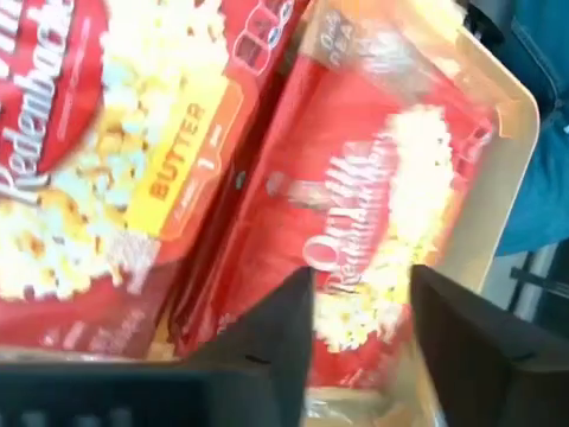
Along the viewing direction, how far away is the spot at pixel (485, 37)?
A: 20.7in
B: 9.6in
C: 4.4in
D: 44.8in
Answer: B
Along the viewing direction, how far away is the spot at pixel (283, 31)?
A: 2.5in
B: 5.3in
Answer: B
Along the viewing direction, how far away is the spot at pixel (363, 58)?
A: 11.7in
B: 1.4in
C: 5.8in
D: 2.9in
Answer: C
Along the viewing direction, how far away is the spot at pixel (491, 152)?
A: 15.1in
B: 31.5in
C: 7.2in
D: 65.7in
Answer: C
